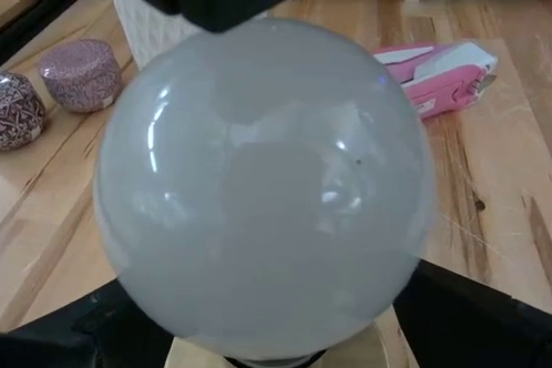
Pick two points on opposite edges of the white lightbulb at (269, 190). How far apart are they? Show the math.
Real size ≈ 6.7 cm
Edge pixels: (101, 231), (430, 152)
Size in pixels = √((430 - 101)² + (231 - 152)²) = 338 px
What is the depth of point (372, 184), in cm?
6.2
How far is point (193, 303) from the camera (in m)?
0.065
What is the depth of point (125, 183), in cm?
6.5
